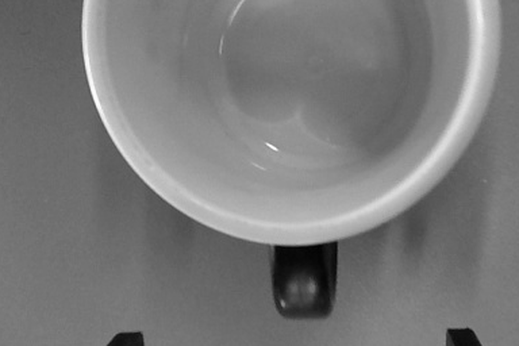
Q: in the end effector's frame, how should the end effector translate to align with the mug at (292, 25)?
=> left 0.4 centimeters, then up 10.2 centimeters
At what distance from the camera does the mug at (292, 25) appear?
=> 20.3 centimeters
